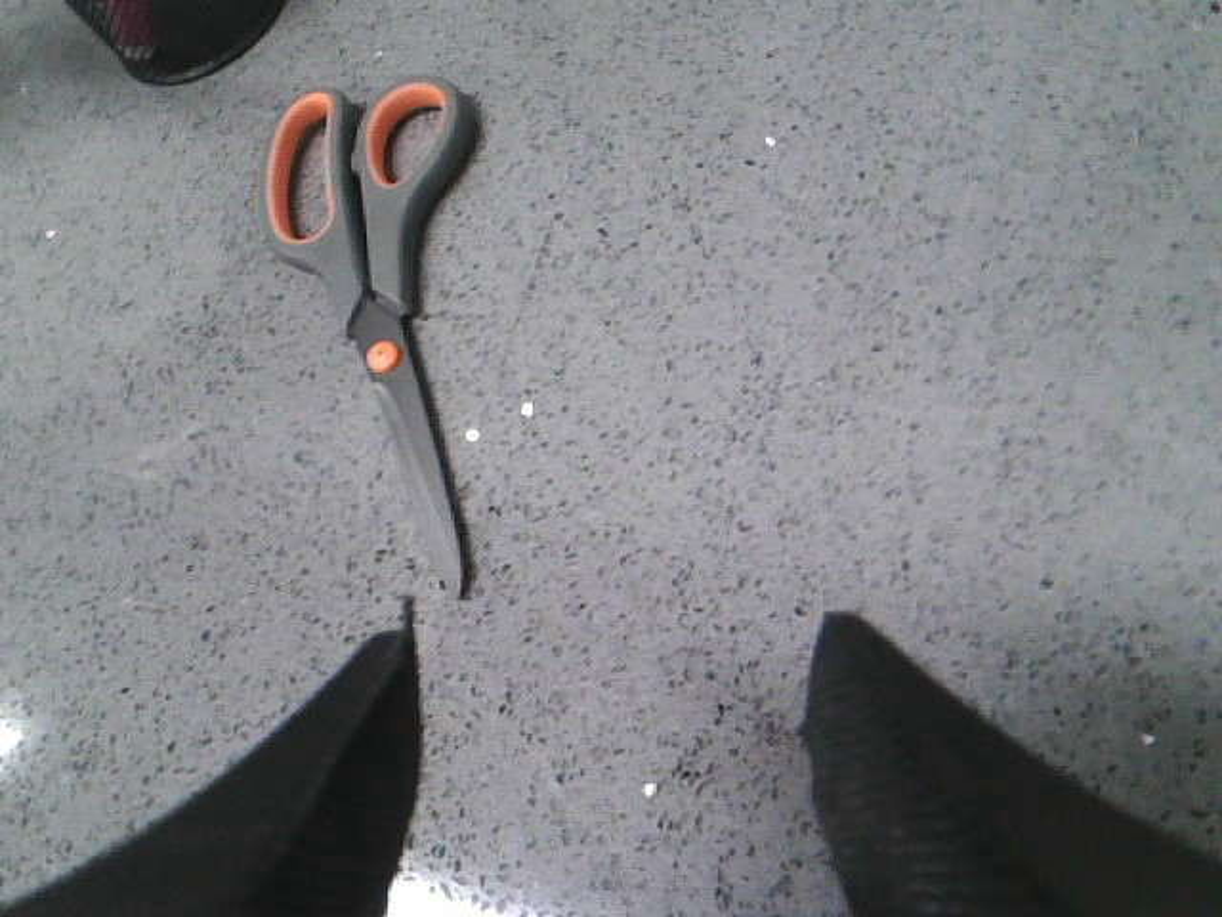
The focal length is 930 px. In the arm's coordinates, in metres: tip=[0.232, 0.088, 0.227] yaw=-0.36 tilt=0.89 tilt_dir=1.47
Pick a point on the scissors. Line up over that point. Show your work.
Scissors: at (373, 287)
Spot straight below the gripper: (775, 800)
Offset right in the image ≈ -0.108 m
Offset up in the image ≈ 0.157 m
Image right, in the arm's axes = (cos(yaw), sin(yaw)) = (cos(-0.36), sin(-0.36)) = (0.936, -0.352)
Image up, in the arm's axes = (-sin(yaw), cos(yaw)) = (0.352, 0.936)
Move = offset right × image right + offset up × image up = -0.108 × (0.936, -0.352) + 0.157 × (0.352, 0.936) = (-0.046, 0.185) m
Target = tip + move = (0.232, 0.088) + (-0.046, 0.185) = (0.186, 0.273) m
Length of the move = √((-0.046)² + 0.185²) = 0.191 m
Lined up to begin with (within 0.02 m)? 0.191 ≥ 0.02, so no
